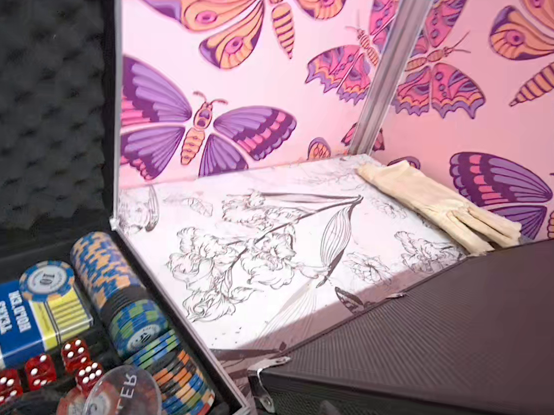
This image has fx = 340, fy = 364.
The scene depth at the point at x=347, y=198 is 21.8 in.
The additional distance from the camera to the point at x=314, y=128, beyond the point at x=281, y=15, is 6.6 in.
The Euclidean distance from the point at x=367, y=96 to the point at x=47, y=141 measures 24.4 in.
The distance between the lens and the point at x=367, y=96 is 28.6 in.
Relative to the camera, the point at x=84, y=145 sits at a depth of 10.4 in.
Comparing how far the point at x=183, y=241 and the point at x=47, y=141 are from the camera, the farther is the point at x=183, y=241.
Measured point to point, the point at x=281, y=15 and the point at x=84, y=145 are 13.9 in apart.
